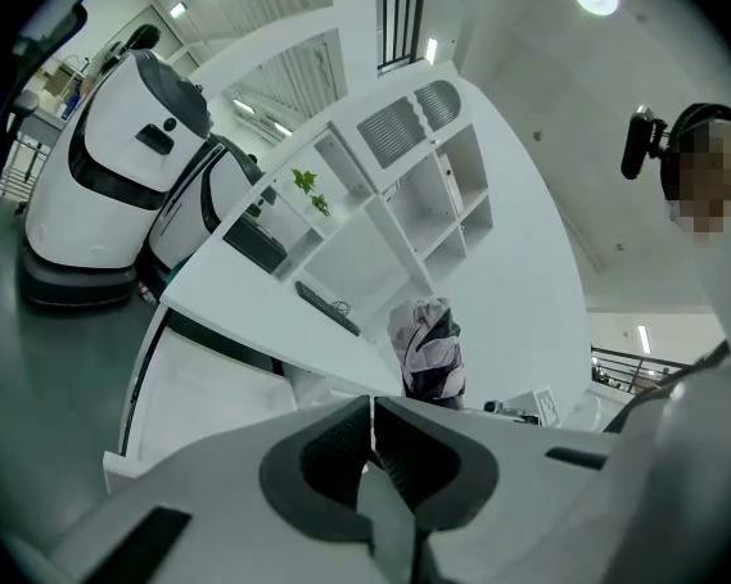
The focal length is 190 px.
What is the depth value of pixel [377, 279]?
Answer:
135.6cm
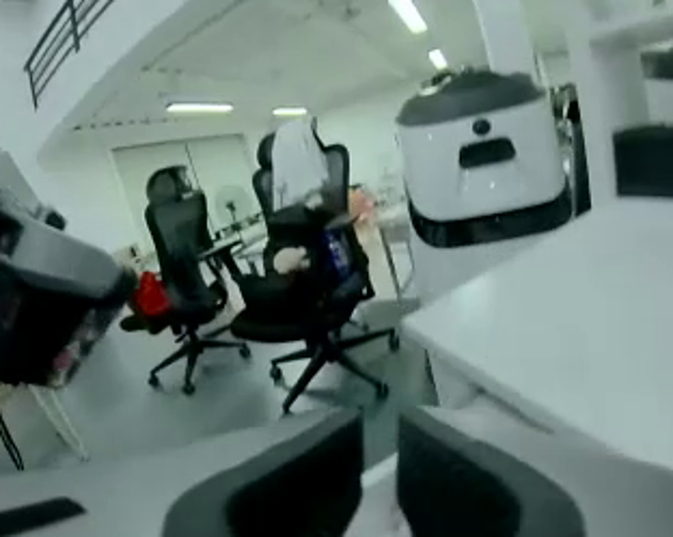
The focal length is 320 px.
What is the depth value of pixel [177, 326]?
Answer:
185.4cm
